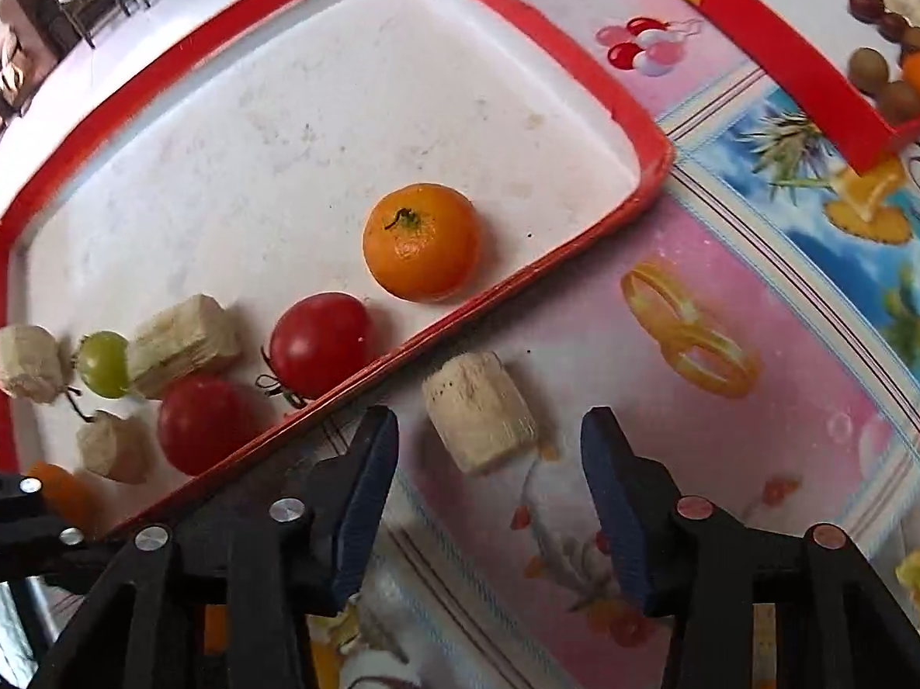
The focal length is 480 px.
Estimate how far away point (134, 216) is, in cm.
17.9
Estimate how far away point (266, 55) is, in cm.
20.4
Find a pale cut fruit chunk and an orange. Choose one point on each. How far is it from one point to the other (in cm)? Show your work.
Pale cut fruit chunk: pixel (192, 337), depth ≈ 12.7 cm
Orange: pixel (420, 235), depth ≈ 12.6 cm
Difference across the image ≈ 7.9 cm
Depth difference = 12.7 - 12.6 = 0.1 cm
Straight-line distance = sqrt(difference across the image^2 + depth difference^2) = sqrt(7.9^2 + 0.1^2) = 7.9 cm
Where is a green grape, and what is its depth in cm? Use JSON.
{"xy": [101, 354], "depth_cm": 13.2}
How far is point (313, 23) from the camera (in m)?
0.208
